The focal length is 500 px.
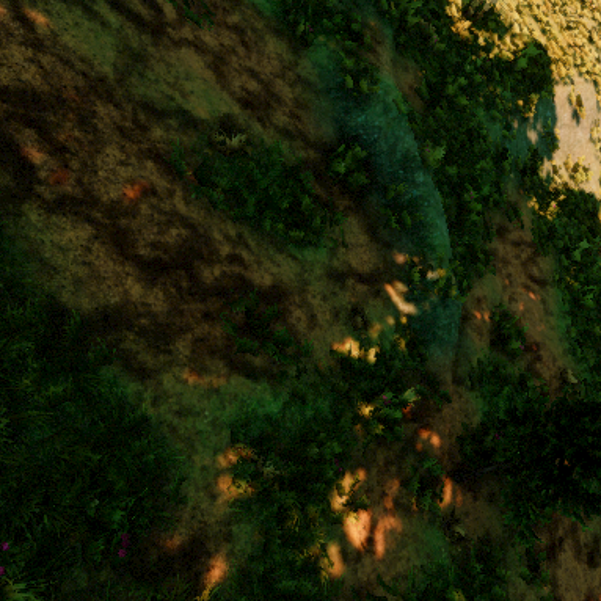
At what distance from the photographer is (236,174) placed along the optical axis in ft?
20.8

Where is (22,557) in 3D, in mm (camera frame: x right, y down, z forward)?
(-1853, 1728, 3275)

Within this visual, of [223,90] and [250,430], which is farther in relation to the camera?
[223,90]

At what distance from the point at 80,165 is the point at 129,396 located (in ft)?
7.28

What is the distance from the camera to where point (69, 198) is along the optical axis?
471 cm

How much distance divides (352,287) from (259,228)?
175 centimetres

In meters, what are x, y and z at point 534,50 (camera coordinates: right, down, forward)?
(5.48, -5.76, 12.15)

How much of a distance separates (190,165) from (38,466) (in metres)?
3.62

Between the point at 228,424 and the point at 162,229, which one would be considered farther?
the point at 162,229

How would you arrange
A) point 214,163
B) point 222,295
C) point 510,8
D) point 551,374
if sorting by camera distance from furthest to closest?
point 510,8, point 551,374, point 214,163, point 222,295

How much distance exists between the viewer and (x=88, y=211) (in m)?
4.79

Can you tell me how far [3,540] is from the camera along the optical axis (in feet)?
10.5

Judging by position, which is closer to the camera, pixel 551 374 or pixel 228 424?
pixel 228 424

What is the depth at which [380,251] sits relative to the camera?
799 cm

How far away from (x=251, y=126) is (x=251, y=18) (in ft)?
7.06

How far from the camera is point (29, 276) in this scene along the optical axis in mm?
4134

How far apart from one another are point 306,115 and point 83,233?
445cm

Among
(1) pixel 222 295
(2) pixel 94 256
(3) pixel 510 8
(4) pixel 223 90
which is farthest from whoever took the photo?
(3) pixel 510 8

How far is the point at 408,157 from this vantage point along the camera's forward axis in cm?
833

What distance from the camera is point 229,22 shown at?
7.47m

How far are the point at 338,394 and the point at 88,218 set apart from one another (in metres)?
3.43

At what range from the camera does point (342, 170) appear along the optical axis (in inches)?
299

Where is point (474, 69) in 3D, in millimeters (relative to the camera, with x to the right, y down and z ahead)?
(3856, -5014, 11462)
